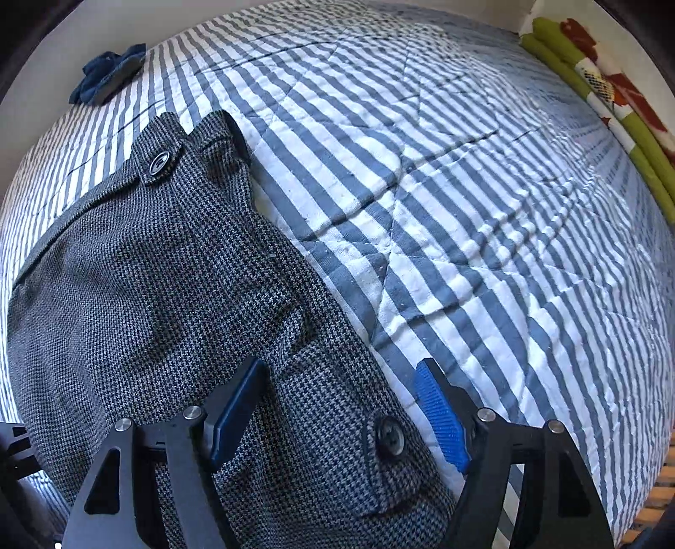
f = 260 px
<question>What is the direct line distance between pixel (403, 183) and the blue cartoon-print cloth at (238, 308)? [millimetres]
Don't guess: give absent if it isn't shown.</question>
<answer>absent</answer>
